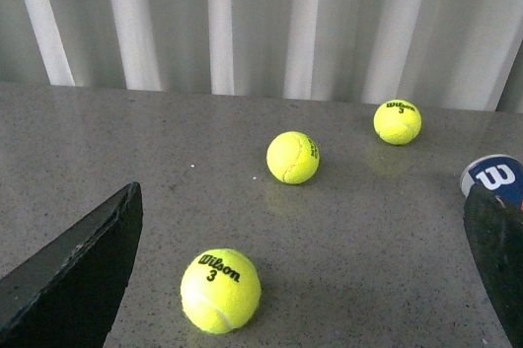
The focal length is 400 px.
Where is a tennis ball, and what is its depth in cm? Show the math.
Location: (219, 283)
Opposite edges: (182, 297), (260, 284)
Size in pixels = sqrt((260 - 182)**2 + (297 - 284)**2) = 79 px
True size ~ 6.5 cm
Distance = focal length * true size / size in pixels = 400 * 6.5 / 79 = 32.9 cm
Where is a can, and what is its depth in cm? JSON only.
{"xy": [499, 173], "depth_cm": 37.6}
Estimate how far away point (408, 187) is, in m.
0.515
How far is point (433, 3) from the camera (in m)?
0.615
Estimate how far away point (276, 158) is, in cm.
48.5
